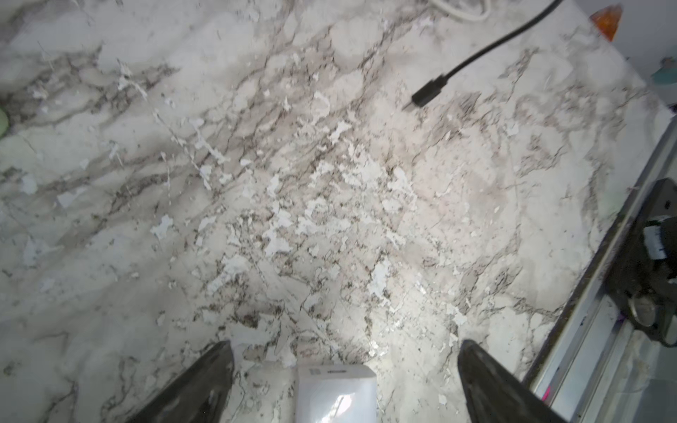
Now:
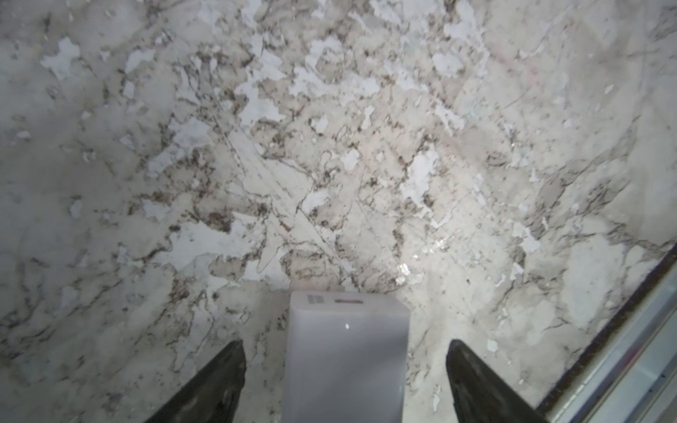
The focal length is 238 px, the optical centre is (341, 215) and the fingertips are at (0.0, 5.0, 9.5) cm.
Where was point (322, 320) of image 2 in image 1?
[319, 387]
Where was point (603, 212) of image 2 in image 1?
[507, 291]
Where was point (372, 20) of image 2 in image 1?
[344, 185]
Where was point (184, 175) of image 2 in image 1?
[229, 291]
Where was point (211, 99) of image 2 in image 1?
[247, 242]
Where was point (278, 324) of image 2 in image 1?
[288, 393]
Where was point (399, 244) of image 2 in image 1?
[369, 326]
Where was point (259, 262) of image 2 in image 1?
[276, 347]
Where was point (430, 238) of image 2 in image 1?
[390, 320]
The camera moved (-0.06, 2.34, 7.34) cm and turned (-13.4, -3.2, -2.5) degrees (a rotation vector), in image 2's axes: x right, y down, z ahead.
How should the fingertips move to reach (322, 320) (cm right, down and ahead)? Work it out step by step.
Match in image 1: (319, 387)
Lens distortion: small
With the camera's turn undone = (319, 387) rotated by (13.4, 3.2, 2.5) degrees = (329, 312)
Shift in y = 312 − 320 = -8 px, too small to triangulate
Depth by eye ≈ 8.3 cm
Right of the camera ≈ -0.7 cm
Down from the camera ≈ 3.4 cm
From the fingertips = (right, down, depth) − fingertips = (-0.7, 3.4, 8.3) − (0.0, 5.0, 9.5) = (-0.7, -1.6, -1.2) cm
Between the fingers? no
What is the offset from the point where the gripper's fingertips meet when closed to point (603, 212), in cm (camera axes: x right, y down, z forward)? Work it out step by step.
Match in image 1: (507, 291)
Lens distortion: small
With the camera's turn undone = (507, 291) rotated by (13.4, 3.2, 2.5) degrees = (516, 242)
Shift in x = 516 − 603 = -87 px
Pixels from centre = 516 − 341 = 175 px
Depth = (focal length × move right − pixels from centre × move ahead) ÷ shift = (238 × (-0.06) − 175 × 7.34) ÷ (-87) = (-14.28 − 1284.5) ÷ (-87) = -1298.78 ÷ (-87) = 14.9 cm
Right of the camera = (x − centre x) × depth ÷ focal length = (603 − 341) × 14.9 ÷ 238 = 16.4 cm
Down from the camera = (y − centre y) × depth ÷ focal length = (212 − 215) × 14.9 ÷ 238 = -0.2 cm
From the fingertips = (right, down, depth) − fingertips = (16.4, -0.2, 14.9) − (0.0, 5.0, 9.5) = (16.4, -5.2, 5.4) cm
Between the fingers? no
